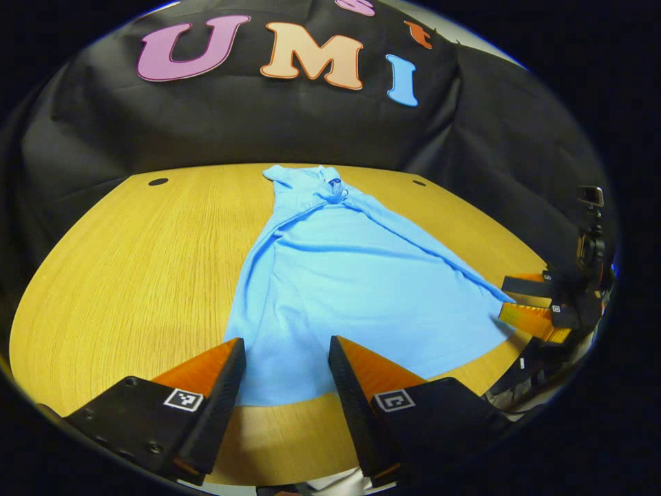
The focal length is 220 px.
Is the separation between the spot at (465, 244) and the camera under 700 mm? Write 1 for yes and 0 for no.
1
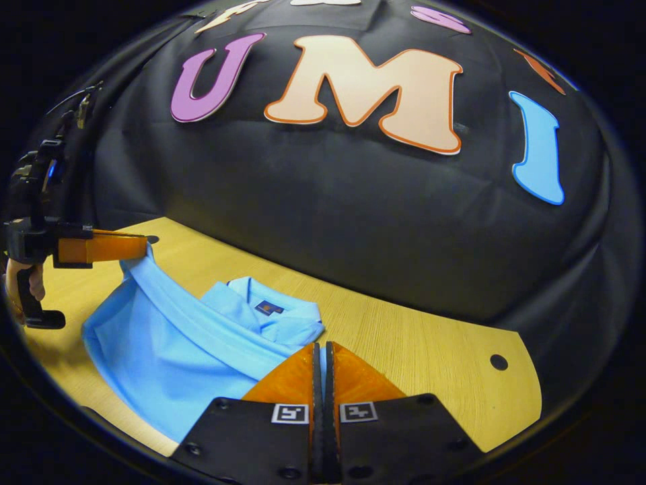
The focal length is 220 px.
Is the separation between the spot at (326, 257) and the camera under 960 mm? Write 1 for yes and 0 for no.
1
